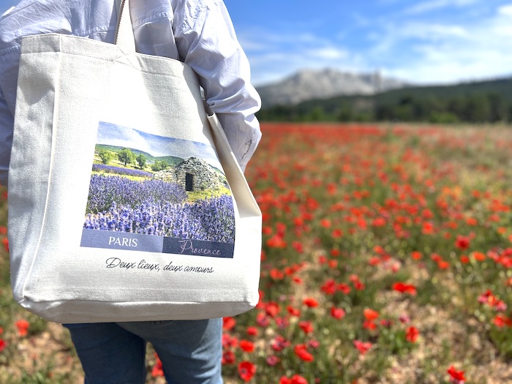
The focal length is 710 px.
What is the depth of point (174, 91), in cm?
117.6
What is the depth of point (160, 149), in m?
1.16
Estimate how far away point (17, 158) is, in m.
1.13
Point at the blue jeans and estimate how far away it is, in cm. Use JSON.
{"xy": [167, 341], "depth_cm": 132.8}
